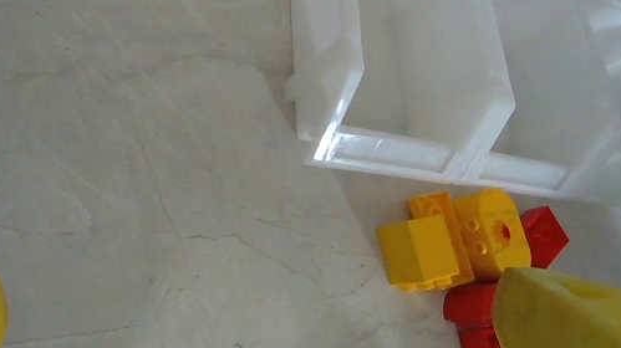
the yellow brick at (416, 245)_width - 43 millimetres.
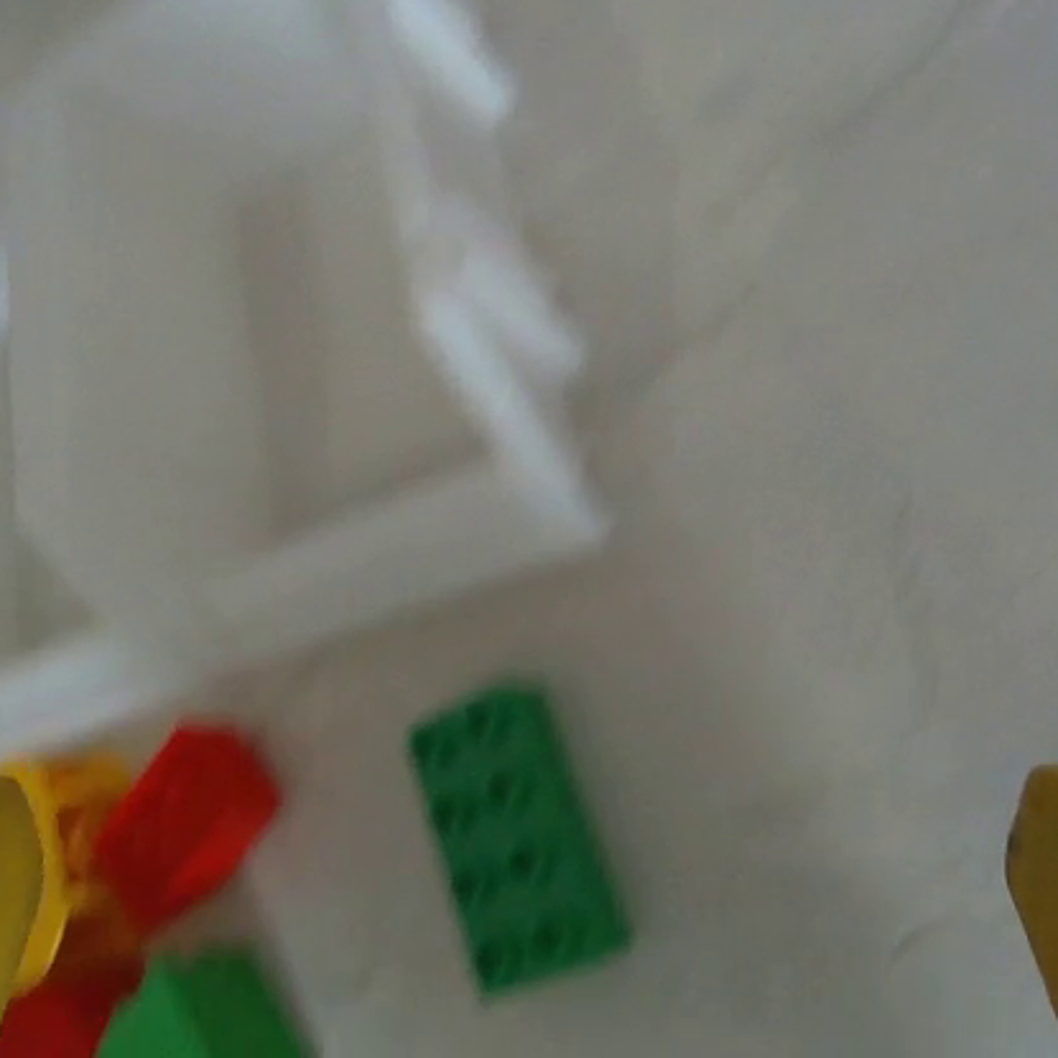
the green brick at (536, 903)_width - 35 millimetres.
